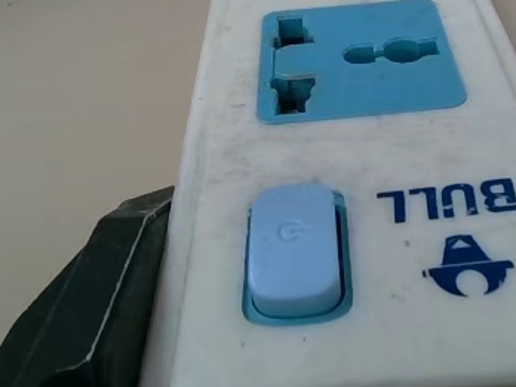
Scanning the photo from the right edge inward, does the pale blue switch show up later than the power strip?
yes
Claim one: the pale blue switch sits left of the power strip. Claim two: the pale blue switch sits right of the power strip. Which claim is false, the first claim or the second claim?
the second claim
